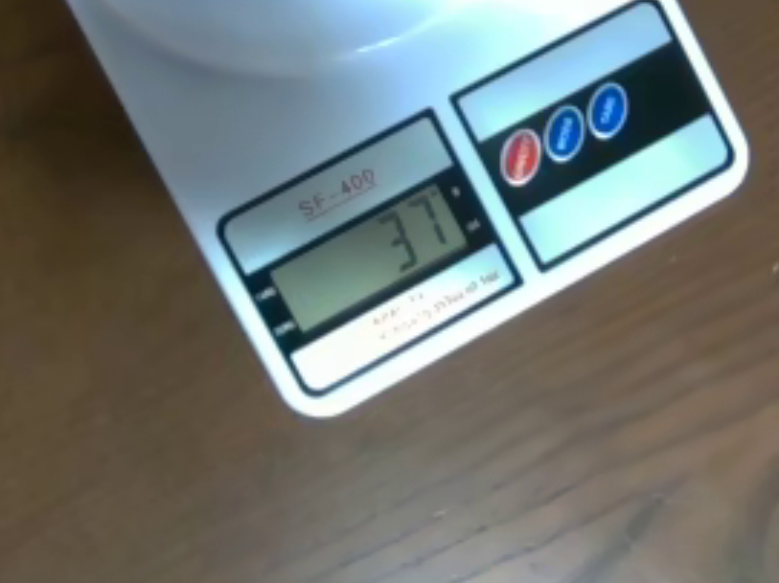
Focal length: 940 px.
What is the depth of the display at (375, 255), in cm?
25.7
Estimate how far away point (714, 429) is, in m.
0.28
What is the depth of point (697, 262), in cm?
28.2
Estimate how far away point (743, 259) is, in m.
0.28
